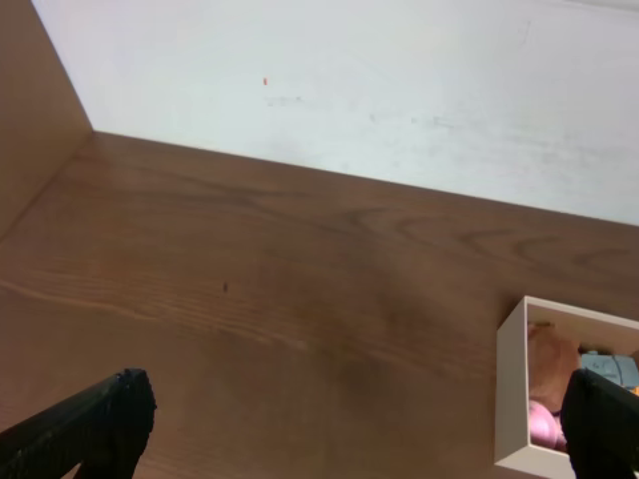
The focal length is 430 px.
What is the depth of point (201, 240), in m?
0.69
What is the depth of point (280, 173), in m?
0.80
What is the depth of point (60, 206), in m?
0.71
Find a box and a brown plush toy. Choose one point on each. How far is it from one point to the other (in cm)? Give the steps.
Box: pixel (635, 339), depth ≈ 56.1 cm
Brown plush toy: pixel (553, 350), depth ≈ 52.6 cm
Gap in the image plane ≈ 12.6 cm
Depth gap = 56.1 − 52.6 = 3.5 cm
Total distance = √(gap in the image plane² + depth gap²) = √(12.6² + 3.5²) = 13.1 cm
